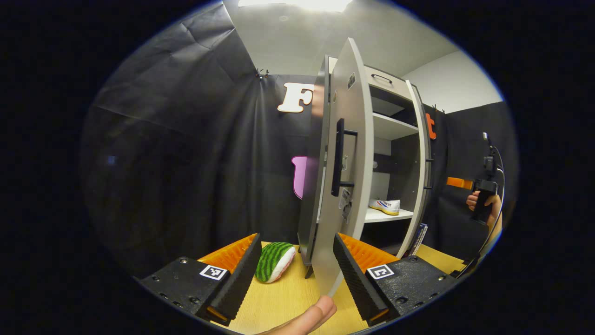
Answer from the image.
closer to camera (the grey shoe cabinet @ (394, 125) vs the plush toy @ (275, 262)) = the plush toy
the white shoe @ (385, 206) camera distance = 0.532 m
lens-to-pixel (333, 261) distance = 0.254 m
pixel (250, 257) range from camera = 0.096 m
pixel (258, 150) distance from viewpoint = 0.869 m
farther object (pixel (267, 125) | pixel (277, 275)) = pixel (267, 125)
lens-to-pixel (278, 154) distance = 0.877 m
